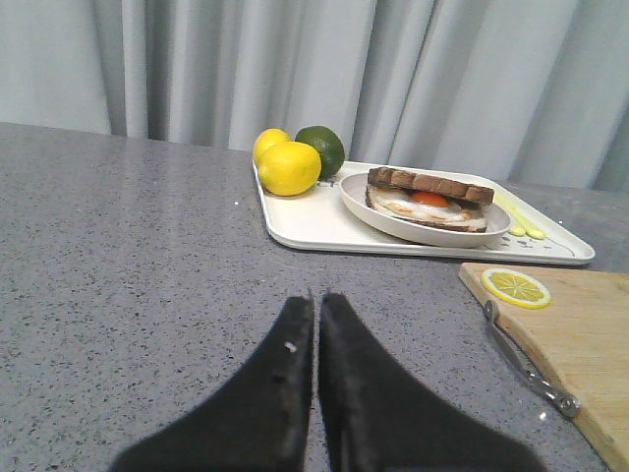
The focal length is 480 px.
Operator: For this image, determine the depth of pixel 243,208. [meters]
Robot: ~0.527 meters
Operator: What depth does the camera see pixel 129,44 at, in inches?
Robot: ~25.2 inches
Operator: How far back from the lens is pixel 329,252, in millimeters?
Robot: ~467 millimeters
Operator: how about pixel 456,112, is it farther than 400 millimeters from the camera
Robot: Yes
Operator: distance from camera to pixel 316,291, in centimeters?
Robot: ~39.6 centimeters
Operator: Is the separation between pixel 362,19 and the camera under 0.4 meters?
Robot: No
